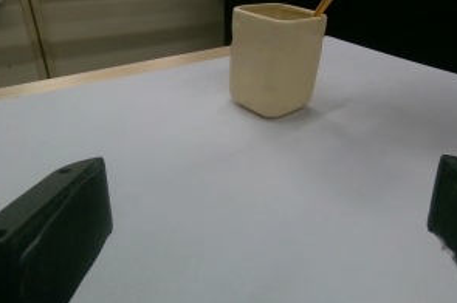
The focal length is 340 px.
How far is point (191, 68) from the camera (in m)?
0.502
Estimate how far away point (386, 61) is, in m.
0.602
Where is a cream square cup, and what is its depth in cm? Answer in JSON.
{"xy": [278, 28], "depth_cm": 32.2}
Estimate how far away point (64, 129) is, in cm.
33.4
